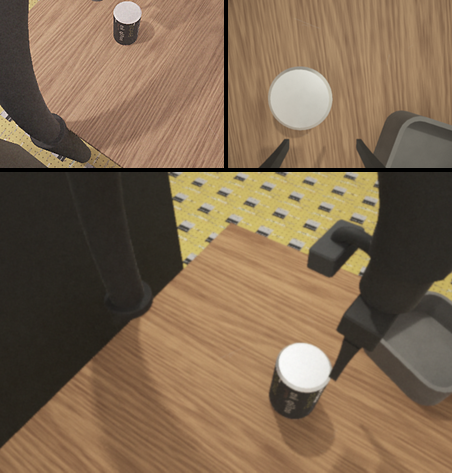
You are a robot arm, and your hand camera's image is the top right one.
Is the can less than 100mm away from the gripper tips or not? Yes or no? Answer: Yes
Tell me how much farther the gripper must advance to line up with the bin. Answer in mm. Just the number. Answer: 139
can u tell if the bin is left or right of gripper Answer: right
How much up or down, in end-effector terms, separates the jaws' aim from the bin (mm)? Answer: down: 79
